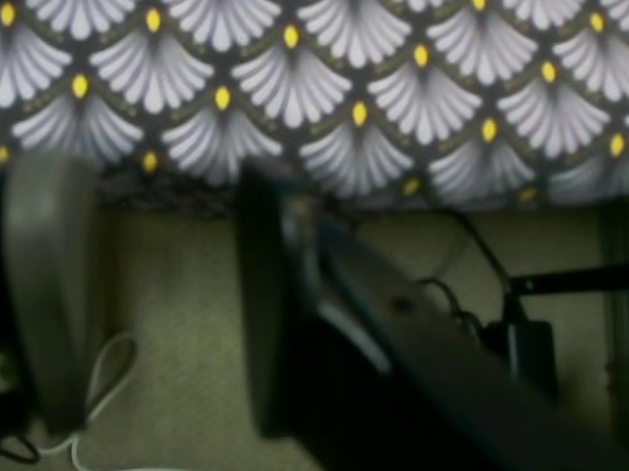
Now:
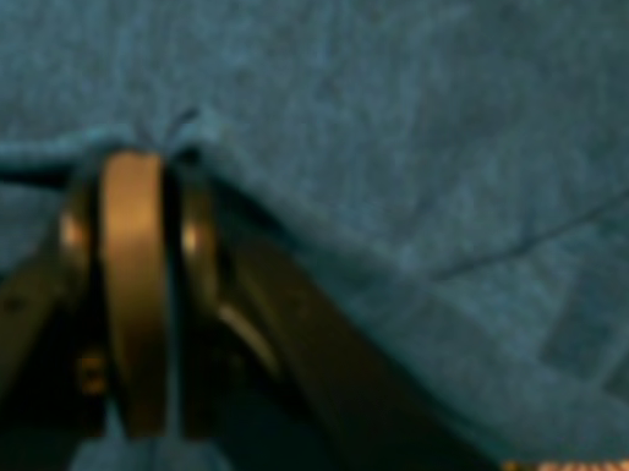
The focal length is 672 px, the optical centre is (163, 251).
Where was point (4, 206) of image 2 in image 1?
out of view
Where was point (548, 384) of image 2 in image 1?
out of view
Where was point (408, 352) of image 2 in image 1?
out of view
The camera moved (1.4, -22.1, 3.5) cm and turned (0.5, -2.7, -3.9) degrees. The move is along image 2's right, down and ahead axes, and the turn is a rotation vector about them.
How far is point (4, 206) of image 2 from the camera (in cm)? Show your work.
Match in image 1: out of view, so can't triangulate
Depth by eye ≈ 13.3 cm
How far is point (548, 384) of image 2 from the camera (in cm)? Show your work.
Match in image 1: out of view, so can't triangulate
Depth by eye ≈ 14.4 cm
